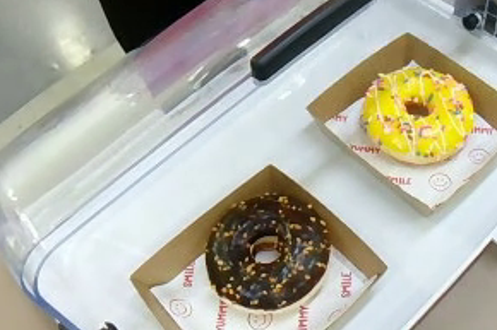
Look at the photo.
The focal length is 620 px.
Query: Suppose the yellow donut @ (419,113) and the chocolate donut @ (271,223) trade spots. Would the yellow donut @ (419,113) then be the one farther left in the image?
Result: Yes
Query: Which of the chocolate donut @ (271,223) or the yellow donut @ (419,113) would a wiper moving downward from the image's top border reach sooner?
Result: The yellow donut
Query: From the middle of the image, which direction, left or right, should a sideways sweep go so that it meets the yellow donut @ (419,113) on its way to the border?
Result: Right
